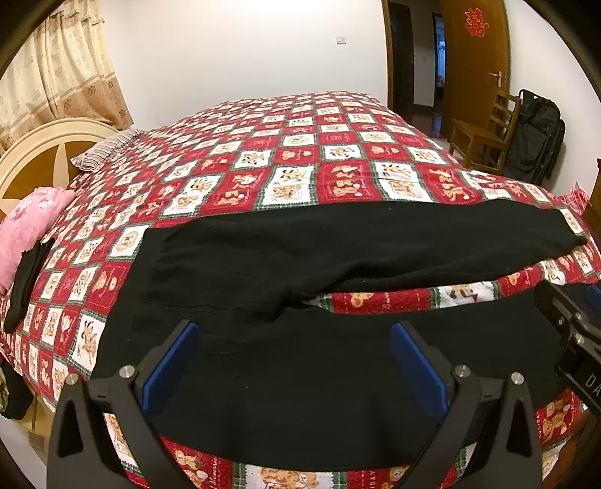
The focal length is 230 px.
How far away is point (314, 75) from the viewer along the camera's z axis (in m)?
1.599

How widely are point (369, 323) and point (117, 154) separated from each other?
157.0cm

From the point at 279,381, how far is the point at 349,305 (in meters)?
0.094

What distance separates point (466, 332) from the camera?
6.27 inches

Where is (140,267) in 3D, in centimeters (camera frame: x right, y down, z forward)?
(-21.8, 1.5, 27.5)

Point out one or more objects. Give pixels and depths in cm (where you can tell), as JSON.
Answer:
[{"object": "striped pillow", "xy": [101, 154]}, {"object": "dark cloth", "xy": [26, 286]}, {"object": "red patterned bedspread", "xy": [300, 162], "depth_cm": 43.3}, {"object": "cream headboard", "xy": [41, 150]}, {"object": "pink pillow", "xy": [26, 226]}]

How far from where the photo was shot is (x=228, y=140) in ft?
1.945

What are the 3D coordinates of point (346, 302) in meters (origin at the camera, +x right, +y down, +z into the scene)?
(0.049, 0.042, 0.208)

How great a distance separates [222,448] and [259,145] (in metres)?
0.578

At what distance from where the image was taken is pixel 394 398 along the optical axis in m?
0.142

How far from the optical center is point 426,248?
227 millimetres

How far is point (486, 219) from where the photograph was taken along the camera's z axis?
24.3 centimetres

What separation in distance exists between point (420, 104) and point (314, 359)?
4.397 meters

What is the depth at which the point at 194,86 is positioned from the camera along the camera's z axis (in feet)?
4.935

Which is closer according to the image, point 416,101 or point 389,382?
point 389,382

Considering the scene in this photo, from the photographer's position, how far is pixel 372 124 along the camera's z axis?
567mm

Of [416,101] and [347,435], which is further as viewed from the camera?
[416,101]

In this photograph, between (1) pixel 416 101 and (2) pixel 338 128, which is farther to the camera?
(1) pixel 416 101
